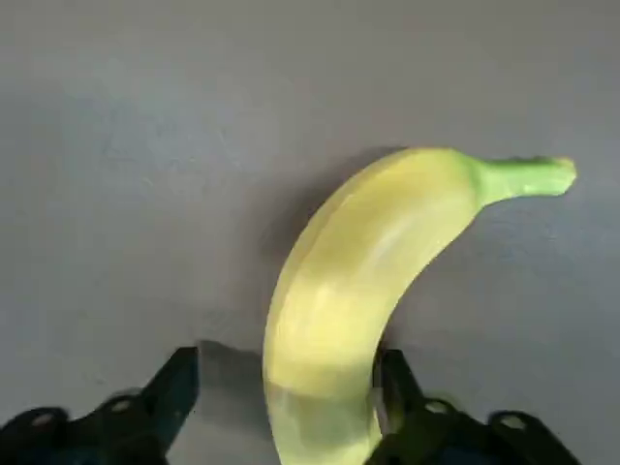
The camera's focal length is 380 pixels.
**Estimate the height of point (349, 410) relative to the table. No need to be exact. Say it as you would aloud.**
One inch.

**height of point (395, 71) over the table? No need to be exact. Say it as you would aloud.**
Zero inches.

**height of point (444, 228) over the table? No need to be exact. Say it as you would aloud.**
One inch.

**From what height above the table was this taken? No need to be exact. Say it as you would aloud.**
Six inches.

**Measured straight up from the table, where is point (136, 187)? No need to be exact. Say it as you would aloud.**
Zero inches.

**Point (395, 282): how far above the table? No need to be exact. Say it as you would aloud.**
One inch.

